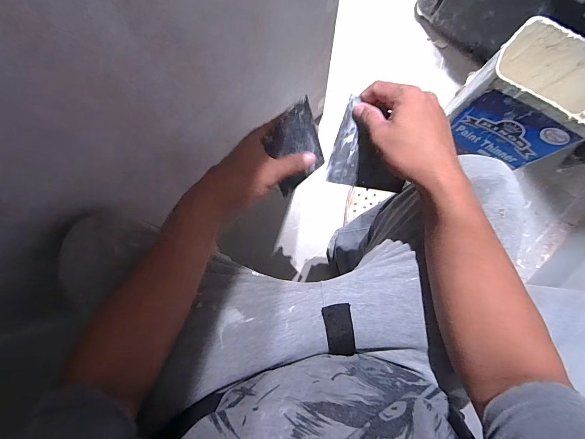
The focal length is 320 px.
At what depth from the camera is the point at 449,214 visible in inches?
11.95

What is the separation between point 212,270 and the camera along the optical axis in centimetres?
39.8

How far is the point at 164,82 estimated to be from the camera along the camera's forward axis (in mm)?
348

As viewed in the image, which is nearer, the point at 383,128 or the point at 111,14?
the point at 111,14

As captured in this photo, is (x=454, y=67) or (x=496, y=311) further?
(x=454, y=67)

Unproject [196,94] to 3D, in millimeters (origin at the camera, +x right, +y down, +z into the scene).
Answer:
(-124, -161, 410)

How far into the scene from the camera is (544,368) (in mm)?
288

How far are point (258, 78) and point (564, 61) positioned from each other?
43.6cm

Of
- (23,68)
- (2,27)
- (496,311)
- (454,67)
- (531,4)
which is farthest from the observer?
(454,67)

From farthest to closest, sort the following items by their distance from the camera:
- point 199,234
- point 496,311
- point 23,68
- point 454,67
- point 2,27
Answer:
point 454,67, point 199,234, point 496,311, point 23,68, point 2,27

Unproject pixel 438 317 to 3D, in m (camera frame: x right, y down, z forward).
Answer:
(0.159, 0.107, 0.344)

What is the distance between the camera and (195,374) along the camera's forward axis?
367mm

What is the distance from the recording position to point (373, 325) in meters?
0.373

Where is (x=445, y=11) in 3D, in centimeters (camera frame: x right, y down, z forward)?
(39.7, -53.8, 82.0)

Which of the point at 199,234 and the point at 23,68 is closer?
the point at 23,68

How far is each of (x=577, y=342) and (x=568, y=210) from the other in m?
0.490

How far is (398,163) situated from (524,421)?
0.782ft

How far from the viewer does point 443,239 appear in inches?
12.43

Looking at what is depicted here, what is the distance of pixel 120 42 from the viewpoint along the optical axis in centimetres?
27.5

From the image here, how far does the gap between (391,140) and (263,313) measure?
0.240 metres

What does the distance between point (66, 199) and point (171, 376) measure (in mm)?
241

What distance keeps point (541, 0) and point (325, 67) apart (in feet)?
1.558

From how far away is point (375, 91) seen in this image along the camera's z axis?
1.158 feet
